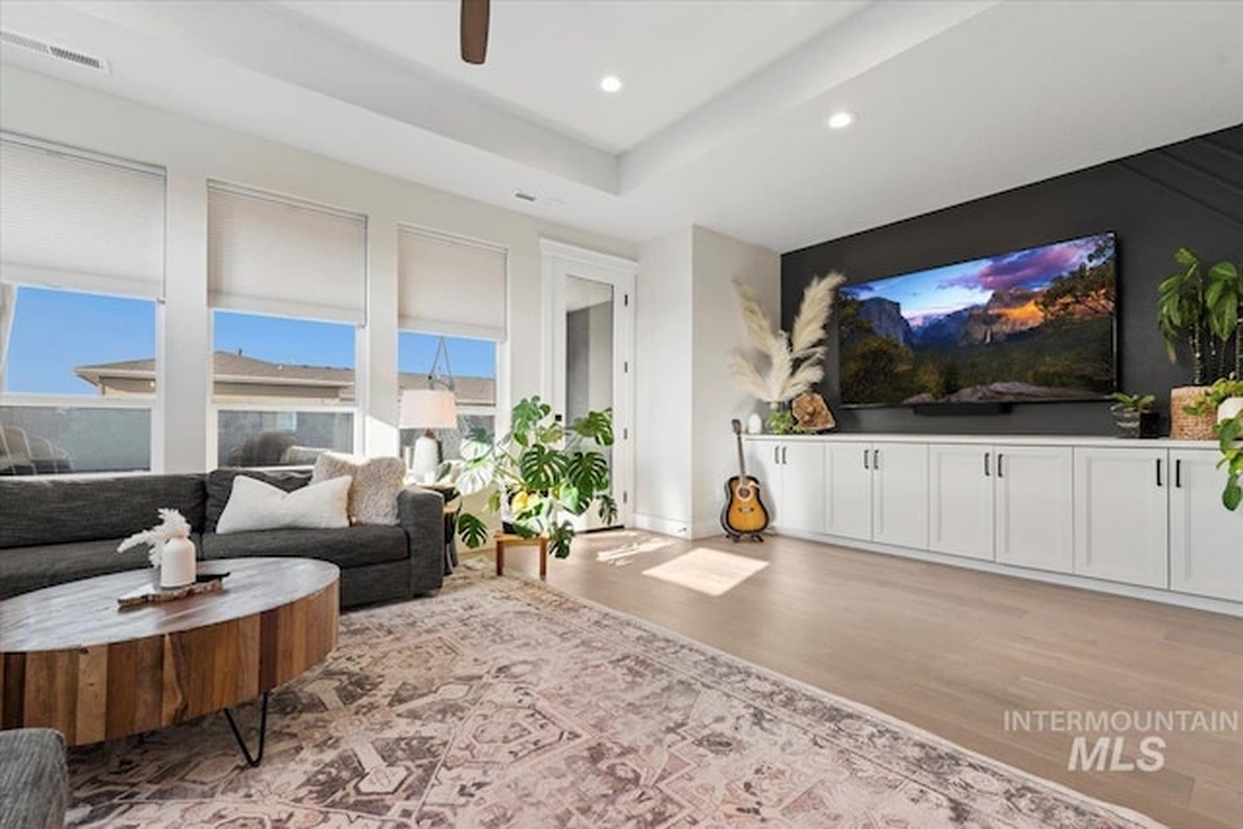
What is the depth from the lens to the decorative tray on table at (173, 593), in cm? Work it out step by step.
Edges: (117, 602), (225, 579)
Actual span parallel to the image plane ≈ 35.9 cm
Apparent span = √((225 - 117)² + (602 - 579)²) = 110 px
Focal length ≈ 560 px
Depth = focal length × actual span / apparent span = 560 × 35.9 / 110 = 182.8 cm
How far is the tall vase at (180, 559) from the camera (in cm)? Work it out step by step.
Edges: (177, 537), (177, 588)
Actual span parallel to the image plane ≈ 17.0 cm
Apparent span = 588 - 537 = 51 px
Depth = focal length × actual span / apparent span = 560 × 17.0 / 51 = 186.7 cm
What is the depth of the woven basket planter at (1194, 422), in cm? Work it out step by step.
Edges: (1192, 385), (1192, 441)
Actual span parallel to the image plane ≈ 31.5 cm
Apparent span = 441 - 385 = 56 px
Depth = focal length × actual span / apparent span = 560 × 31.5 / 56 = 315.0 cm
